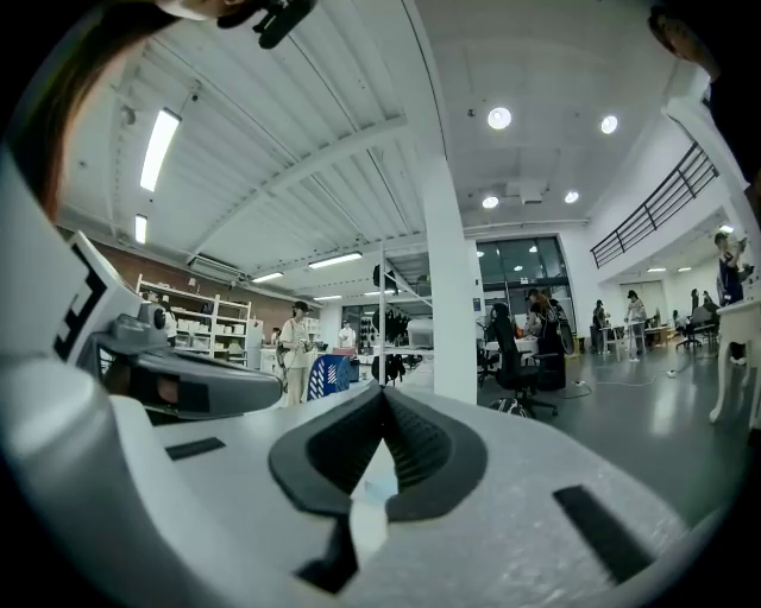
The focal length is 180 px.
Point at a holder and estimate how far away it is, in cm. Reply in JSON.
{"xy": [324, 375], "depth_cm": 51.7}
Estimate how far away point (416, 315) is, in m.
2.305
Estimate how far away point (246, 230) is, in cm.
268.6
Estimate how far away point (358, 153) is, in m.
1.558
